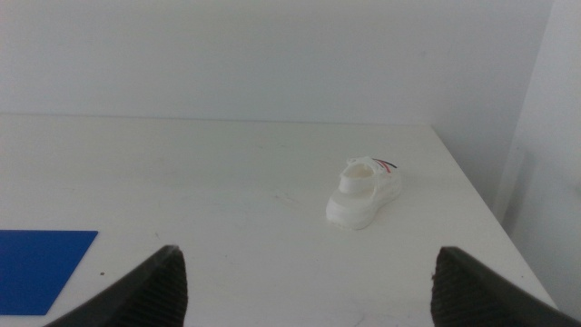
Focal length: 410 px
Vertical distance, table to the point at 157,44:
11.4 cm.
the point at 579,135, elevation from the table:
5.0 cm.
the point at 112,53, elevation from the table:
9.9 cm.
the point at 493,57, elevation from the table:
10.7 cm.
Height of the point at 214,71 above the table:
7.7 cm.
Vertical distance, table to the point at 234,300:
0.0 cm.
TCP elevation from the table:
15.8 cm.
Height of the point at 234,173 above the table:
0.0 cm.
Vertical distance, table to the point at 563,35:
15.1 cm.
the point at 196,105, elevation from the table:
2.4 cm.
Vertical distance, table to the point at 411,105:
3.2 cm.
